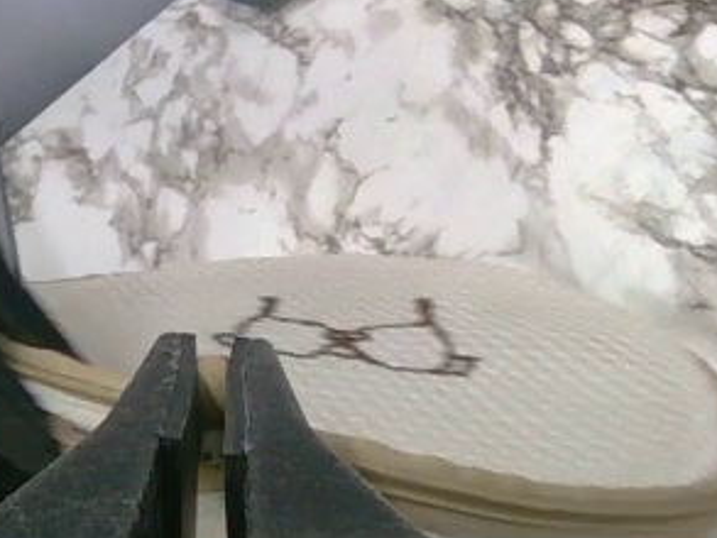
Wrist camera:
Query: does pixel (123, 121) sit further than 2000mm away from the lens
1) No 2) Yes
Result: 1
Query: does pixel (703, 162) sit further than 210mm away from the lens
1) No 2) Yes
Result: 2
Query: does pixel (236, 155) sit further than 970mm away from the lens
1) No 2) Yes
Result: 1
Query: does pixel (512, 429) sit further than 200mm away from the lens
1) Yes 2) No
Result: 2
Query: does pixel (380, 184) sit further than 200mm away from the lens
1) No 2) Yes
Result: 2
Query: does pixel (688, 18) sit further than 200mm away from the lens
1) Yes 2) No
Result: 1
